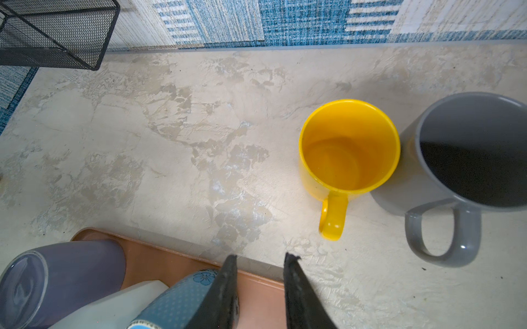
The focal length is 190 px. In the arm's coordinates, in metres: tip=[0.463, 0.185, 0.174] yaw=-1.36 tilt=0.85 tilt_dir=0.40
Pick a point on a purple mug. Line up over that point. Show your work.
Purple mug: pixel (62, 281)
Going straight down, the gripper lands at: (284, 249)
Offset right in the picture ≈ -0.226 m
Offset up in the picture ≈ -0.026 m
Picture right, in the arm's axes = (cos(yaw), sin(yaw)) = (cos(-1.36), sin(-1.36)) = (0.209, -0.978)
Picture up, in the arm's axes = (-sin(yaw), cos(yaw)) = (0.978, 0.209)
Move = offset right × picture right + offset up × picture up = -0.226 × (0.209, -0.978) + (-0.026) × (0.978, 0.209) = (-0.073, 0.216) m
Target = tip + move = (0.463, 0.185) + (-0.073, 0.216) = (0.390, 0.401) m
Distance to move = √((-0.073)² + 0.216²) = 0.228 m
Lined up before the move (within 0.02 m)? 0.228 ≥ 0.02, so no
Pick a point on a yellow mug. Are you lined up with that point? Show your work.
Yellow mug: pixel (348, 148)
Going straight down, the gripper lands at: (284, 249)
Offset right in the picture ≈ 0.089 m
Offset up in the picture ≈ 0.111 m
Picture right, in the arm's axes = (cos(yaw), sin(yaw)) = (cos(-1.36), sin(-1.36)) = (0.209, -0.978)
Picture up, in the arm's axes = (-sin(yaw), cos(yaw)) = (0.978, 0.209)
Move = offset right × picture right + offset up × picture up = 0.089 × (0.209, -0.978) + 0.111 × (0.978, 0.209) = (0.127, -0.064) m
Target = tip + move = (0.463, 0.185) + (0.127, -0.064) = (0.590, 0.121) m
Distance to move = √(0.127² + (-0.064)²) = 0.142 m
Lined up (within 0.02 m)? 0.142 ≥ 0.02, so no
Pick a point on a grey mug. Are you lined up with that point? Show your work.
Grey mug: pixel (470, 153)
Going straight down, the gripper lands at: (284, 249)
Offset right in the picture ≈ 0.178 m
Offset up in the picture ≈ 0.078 m
Picture right, in the arm's axes = (cos(yaw), sin(yaw)) = (cos(-1.36), sin(-1.36)) = (0.209, -0.978)
Picture up, in the arm's axes = (-sin(yaw), cos(yaw)) = (0.978, 0.209)
Move = offset right × picture right + offset up × picture up = 0.178 × (0.209, -0.978) + 0.078 × (0.978, 0.209) = (0.113, -0.158) m
Target = tip + move = (0.463, 0.185) + (0.113, -0.158) = (0.576, 0.027) m
Distance to move = √(0.113² + (-0.158)²) = 0.194 m
Lined up (within 0.02 m)? 0.194 ≥ 0.02, so no
